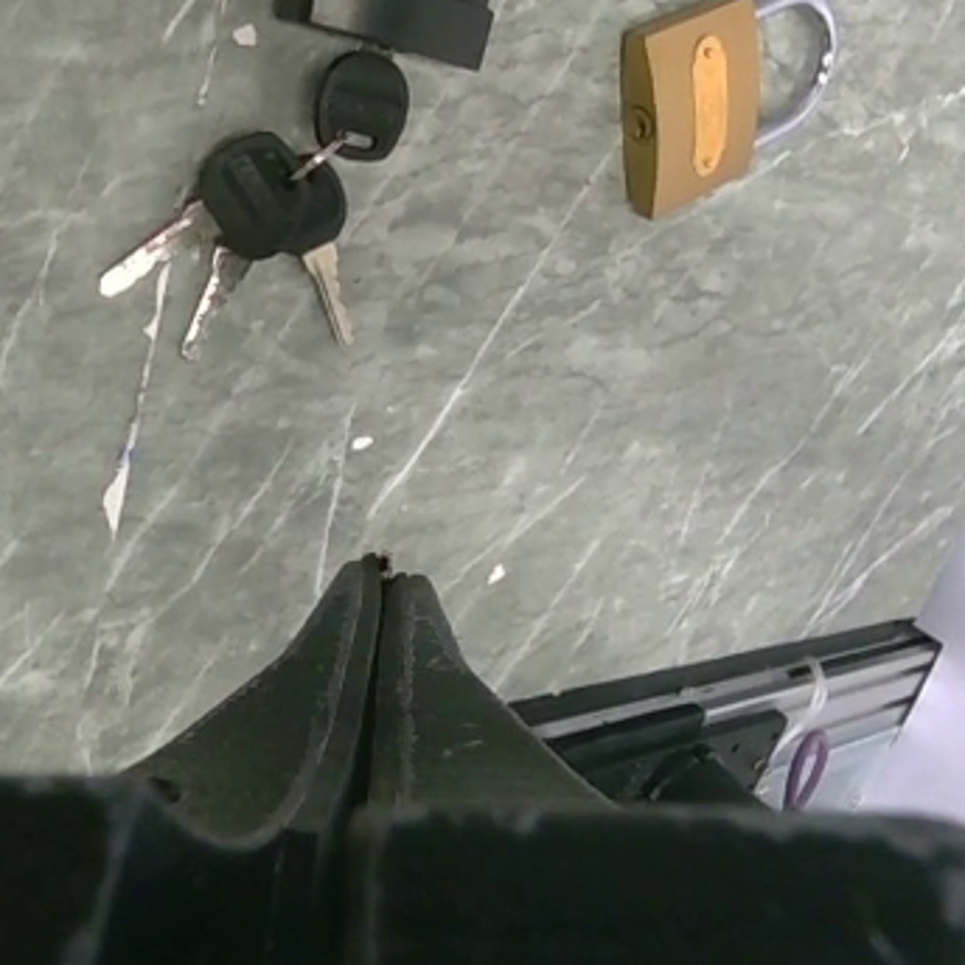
[request] From the camera's perspective, is 'to the right of the key at <363, 99>' a wrong description of where the brass padlock is?
Options: yes | no
[reply] no
[request] Which half of the picture would contain the brass padlock, right or left, after a flip that keeps the top and bottom edges where they are?
Options: right | left
[reply] left
